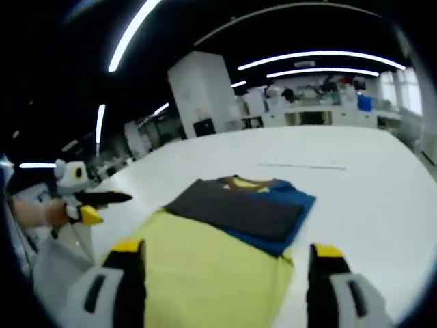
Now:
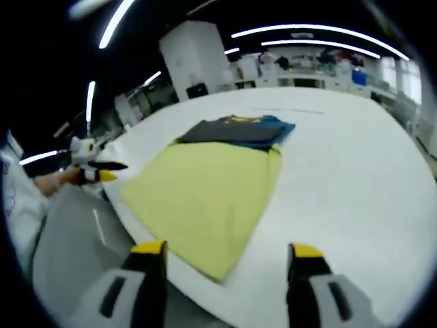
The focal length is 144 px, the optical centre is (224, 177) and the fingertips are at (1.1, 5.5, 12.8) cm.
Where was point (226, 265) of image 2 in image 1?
out of view
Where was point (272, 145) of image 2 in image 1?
[284, 250]
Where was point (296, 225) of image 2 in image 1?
out of view
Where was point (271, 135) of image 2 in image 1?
[283, 228]
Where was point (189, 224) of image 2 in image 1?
out of view
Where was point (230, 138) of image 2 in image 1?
[229, 224]
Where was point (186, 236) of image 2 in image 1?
out of view
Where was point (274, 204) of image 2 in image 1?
out of view
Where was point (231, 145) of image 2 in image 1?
[229, 236]
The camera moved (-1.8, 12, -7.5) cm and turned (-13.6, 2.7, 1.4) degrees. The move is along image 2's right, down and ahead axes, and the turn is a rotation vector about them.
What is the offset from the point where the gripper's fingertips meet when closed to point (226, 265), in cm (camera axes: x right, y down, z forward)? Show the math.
In image 1: out of view, so can't triangulate
Depth by eye ≈ 13.9 cm
Right of the camera ≈ 0.2 cm
Down from the camera ≈ 9.8 cm
Offset = (right, down, depth) - fingertips = (0.2, 9.8, 13.9) - (1.1, 5.5, 12.8) = (-0.9, 4.3, 1.1) cm
Between the fingers? no
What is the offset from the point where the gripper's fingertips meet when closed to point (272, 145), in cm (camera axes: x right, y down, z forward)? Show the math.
In image 1: (284, 250)
Lens distortion: too large to triangulate
Depth by eye ≈ 26.9 cm
Right of the camera ≈ 9.5 cm
Down from the camera ≈ -6.4 cm
Offset = (right, down, depth) - fingertips = (9.5, -6.4, 26.9) - (1.1, 5.5, 12.8) = (8.4, -11.9, 14.1) cm
Between the fingers? no
